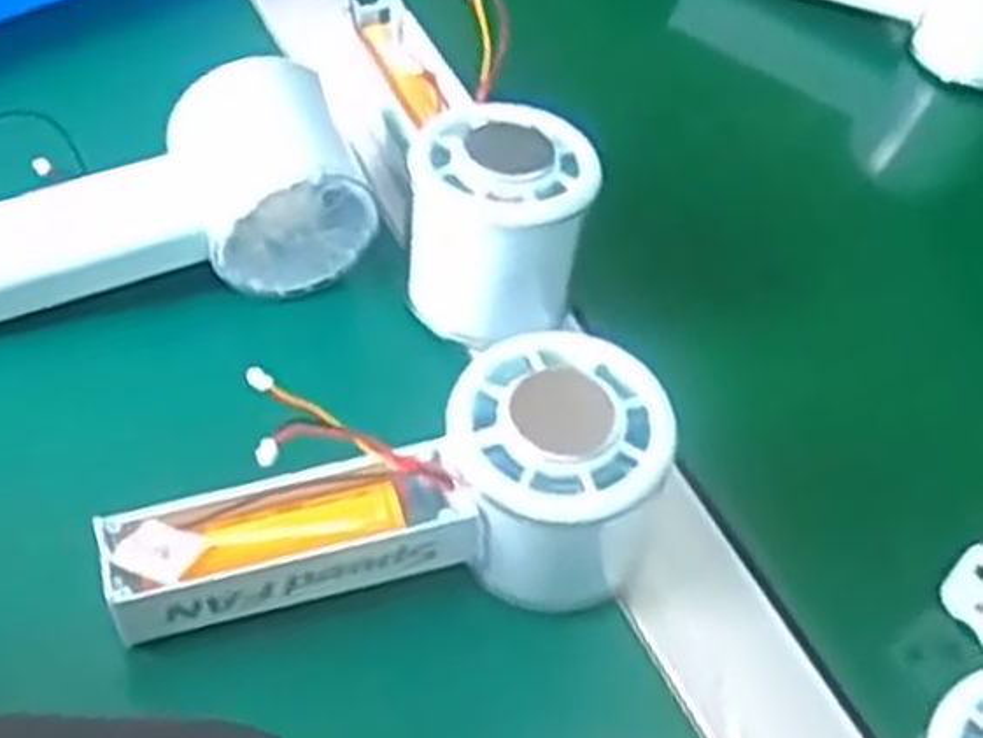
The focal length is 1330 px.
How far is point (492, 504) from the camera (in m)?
0.34
